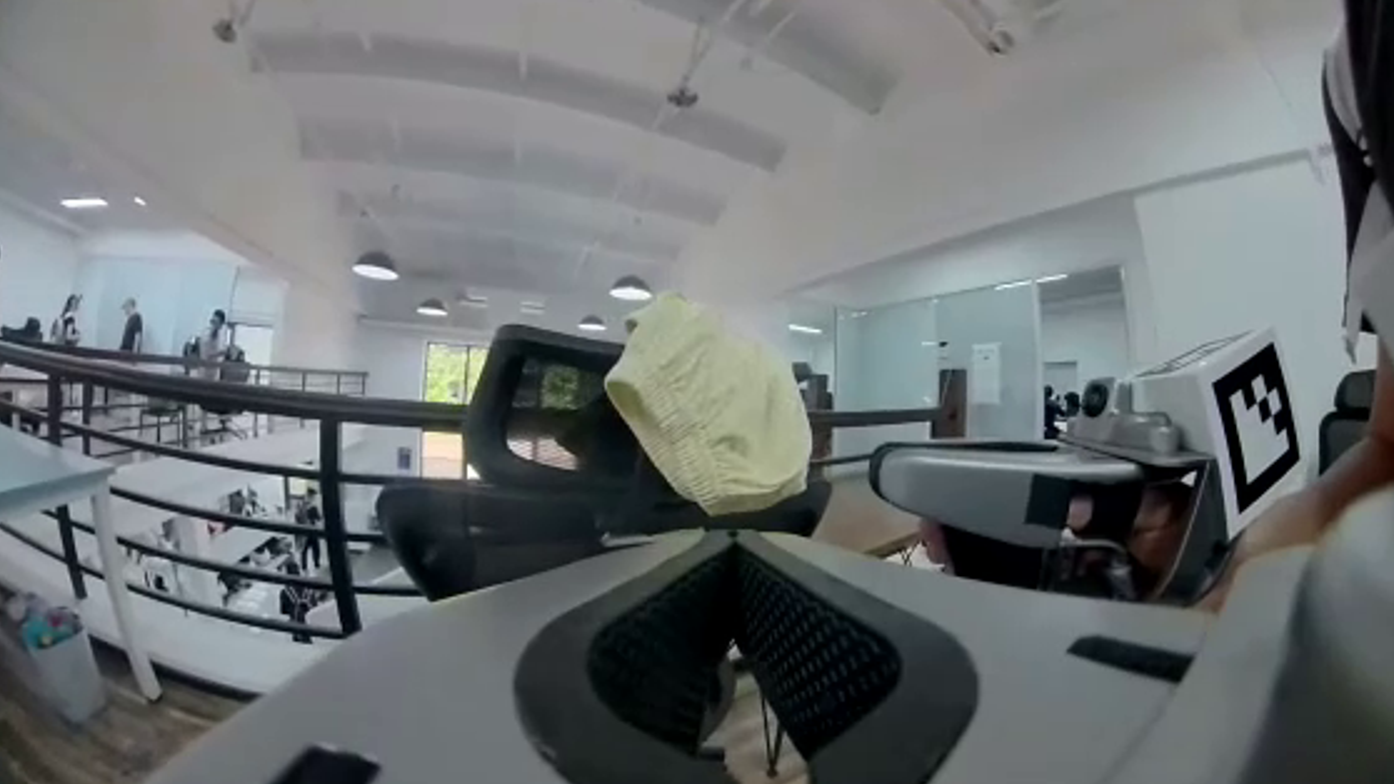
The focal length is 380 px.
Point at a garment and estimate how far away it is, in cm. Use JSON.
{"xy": [708, 403], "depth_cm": 21.4}
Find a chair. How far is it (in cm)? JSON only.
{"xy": [520, 430], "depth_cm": 31.4}
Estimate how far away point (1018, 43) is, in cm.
176.8
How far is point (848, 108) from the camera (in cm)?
314.7
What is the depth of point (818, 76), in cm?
262.6
